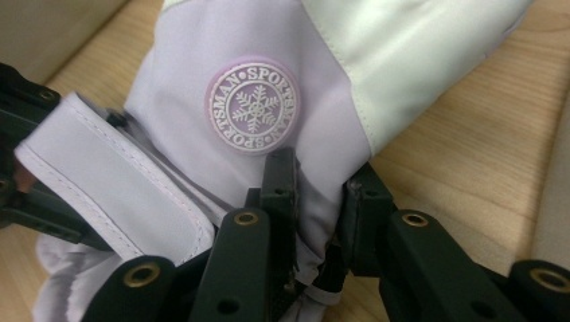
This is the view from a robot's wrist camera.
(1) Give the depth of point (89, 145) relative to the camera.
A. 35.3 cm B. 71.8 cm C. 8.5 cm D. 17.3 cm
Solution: C.
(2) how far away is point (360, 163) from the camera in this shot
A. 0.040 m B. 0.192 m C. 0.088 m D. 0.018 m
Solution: C.
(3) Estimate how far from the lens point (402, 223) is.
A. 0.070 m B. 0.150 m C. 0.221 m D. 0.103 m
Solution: A.
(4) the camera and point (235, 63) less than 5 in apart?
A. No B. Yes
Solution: B.
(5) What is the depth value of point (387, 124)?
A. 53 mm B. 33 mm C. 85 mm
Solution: C.
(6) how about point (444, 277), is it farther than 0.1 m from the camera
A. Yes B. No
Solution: B.
